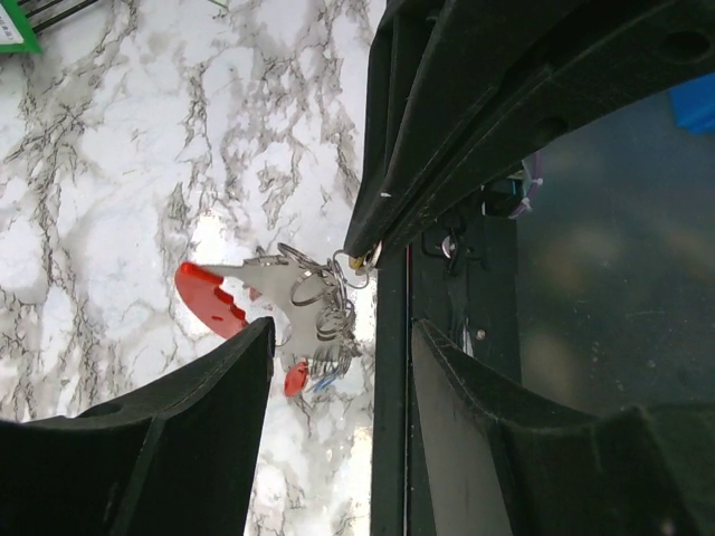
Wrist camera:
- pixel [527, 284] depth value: 50 centimeters
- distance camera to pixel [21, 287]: 38 centimeters
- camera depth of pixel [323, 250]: 45 centimeters
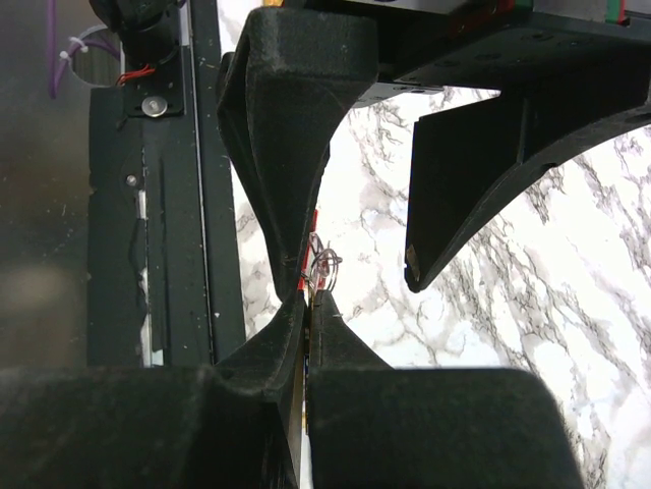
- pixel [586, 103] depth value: 10 centimeters
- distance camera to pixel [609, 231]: 50 centimeters
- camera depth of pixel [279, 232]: 13 centimeters
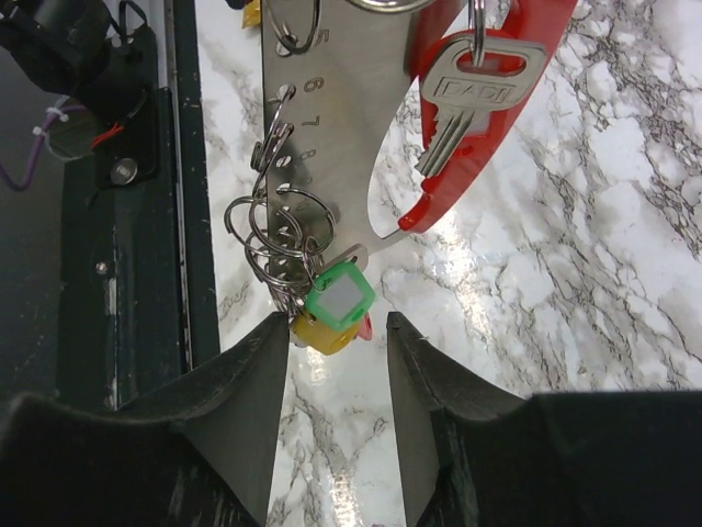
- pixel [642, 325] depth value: 30 centimeters
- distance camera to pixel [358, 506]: 31 centimeters
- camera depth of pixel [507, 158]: 36 centimeters
